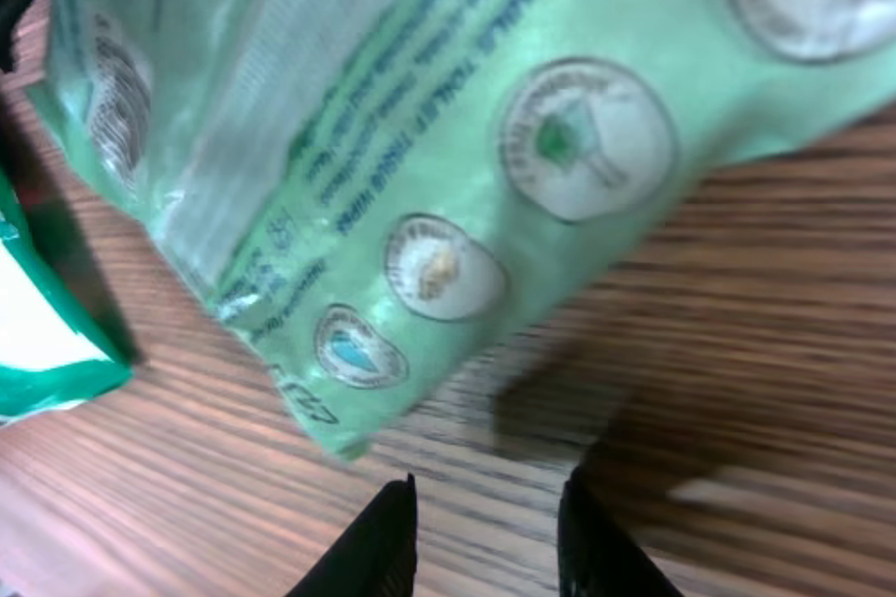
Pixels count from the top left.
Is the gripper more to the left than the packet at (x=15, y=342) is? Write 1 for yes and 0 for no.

0

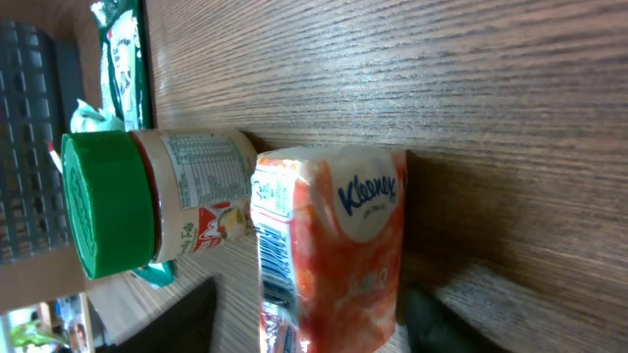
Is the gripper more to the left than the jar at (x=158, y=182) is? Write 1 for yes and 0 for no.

0

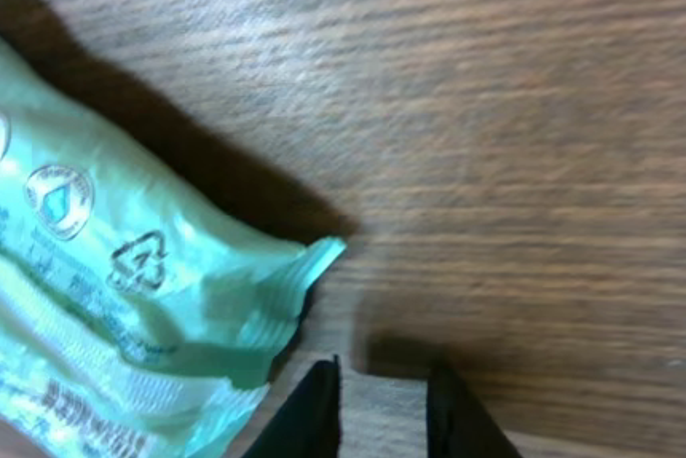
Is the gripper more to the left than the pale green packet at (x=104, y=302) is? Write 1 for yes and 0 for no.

0

